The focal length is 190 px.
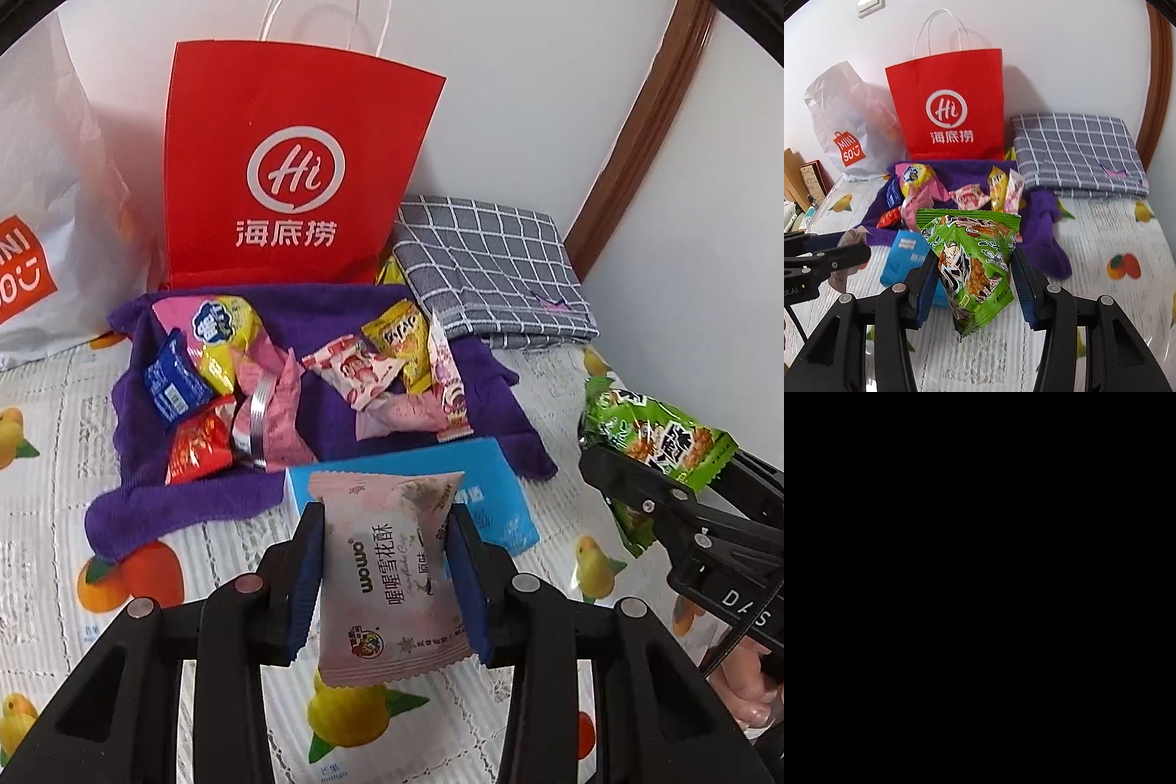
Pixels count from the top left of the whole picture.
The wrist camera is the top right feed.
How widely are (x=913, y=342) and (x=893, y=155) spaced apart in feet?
1.322

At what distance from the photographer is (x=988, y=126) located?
14.07 inches

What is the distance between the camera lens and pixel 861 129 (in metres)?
0.332

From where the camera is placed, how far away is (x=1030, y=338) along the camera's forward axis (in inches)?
7.01

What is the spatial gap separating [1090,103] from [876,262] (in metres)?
0.622

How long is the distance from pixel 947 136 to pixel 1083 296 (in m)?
0.391

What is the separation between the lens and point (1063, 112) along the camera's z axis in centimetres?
42.9

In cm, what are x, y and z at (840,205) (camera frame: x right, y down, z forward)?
(-36.0, 2.0, 37.9)

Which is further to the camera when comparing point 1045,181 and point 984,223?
point 1045,181

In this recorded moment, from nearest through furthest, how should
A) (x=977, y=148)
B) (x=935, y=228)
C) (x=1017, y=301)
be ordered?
(x=935, y=228)
(x=1017, y=301)
(x=977, y=148)

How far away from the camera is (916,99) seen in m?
0.320

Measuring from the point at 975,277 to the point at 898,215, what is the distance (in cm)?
26.0

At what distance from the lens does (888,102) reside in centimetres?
43.3

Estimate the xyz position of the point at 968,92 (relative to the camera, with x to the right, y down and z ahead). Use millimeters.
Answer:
(-21, -193, 309)

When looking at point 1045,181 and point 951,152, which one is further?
point 951,152

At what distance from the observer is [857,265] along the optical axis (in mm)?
120

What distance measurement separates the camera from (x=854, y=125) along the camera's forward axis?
0.320m
